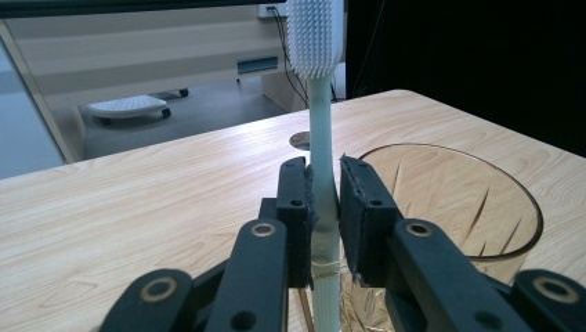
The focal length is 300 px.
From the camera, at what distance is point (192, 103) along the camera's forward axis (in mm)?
2074

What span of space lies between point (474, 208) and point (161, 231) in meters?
0.226

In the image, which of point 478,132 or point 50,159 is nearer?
point 478,132

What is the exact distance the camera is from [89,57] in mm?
1153

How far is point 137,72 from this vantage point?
125.8 cm

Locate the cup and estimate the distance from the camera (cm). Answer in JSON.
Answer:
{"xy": [476, 208], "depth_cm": 15.6}

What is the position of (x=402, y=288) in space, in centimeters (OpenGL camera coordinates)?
(2.6, -2.9, -7.0)

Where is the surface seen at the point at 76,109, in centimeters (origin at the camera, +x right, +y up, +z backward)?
(-125.9, 32.6, -172.9)

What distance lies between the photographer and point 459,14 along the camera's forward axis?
1089mm

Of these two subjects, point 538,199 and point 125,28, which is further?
point 125,28

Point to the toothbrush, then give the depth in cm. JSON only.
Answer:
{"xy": [321, 139], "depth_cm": 9.9}

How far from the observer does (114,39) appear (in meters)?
1.161

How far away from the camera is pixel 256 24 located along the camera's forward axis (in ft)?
4.511

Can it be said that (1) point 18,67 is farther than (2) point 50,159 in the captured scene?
No

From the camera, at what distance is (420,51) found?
1.284 m

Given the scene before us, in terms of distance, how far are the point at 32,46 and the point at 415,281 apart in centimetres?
145.5

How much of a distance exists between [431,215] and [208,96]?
217.7 cm

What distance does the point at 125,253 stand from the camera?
0.227 m

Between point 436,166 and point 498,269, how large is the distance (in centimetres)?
8.5
